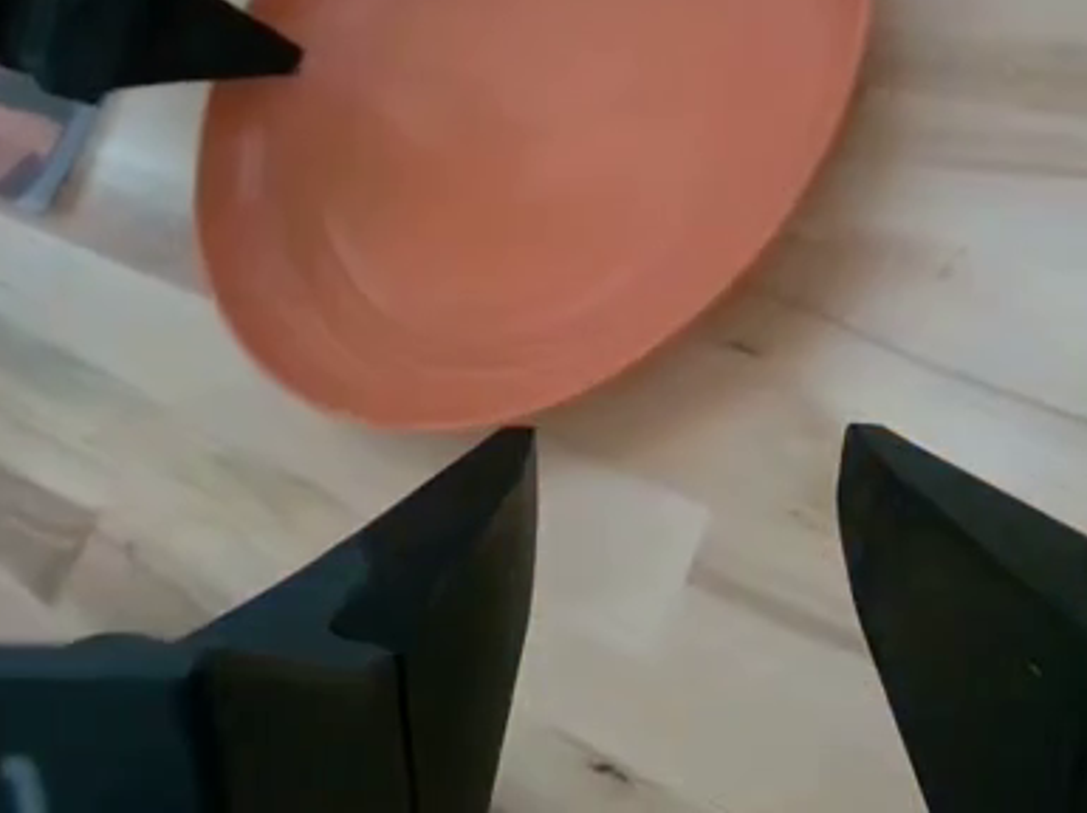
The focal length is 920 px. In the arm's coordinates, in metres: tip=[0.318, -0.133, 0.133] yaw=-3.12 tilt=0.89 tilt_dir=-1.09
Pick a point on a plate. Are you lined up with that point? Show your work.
Plate: pixel (535, 105)
Where the gripper would land if it went straight down: (923, 593)
Offset right in the picture ≈ -0.106 m
Offset up in the picture ≈ 0.168 m
Picture right, in the arm's axes = (cos(yaw), sin(yaw)) = (cos(-3.12), sin(-3.12)) = (-1.000, -0.022)
Picture up, in the arm's axes = (-sin(yaw), cos(yaw)) = (0.022, -1.000)
Move = offset right × picture right + offset up × picture up = -0.106 × (-1.000, -0.022) + 0.168 × (0.022, -1.000) = (0.110, -0.166) m
New position = tip + move = (0.318, -0.133) + (0.110, -0.166) = (0.428, -0.299) m
Distance to move = √(0.110² + (-0.166)²) = 0.199 m
Lined up (within 0.02 m)? 0.199 ≥ 0.02, so no
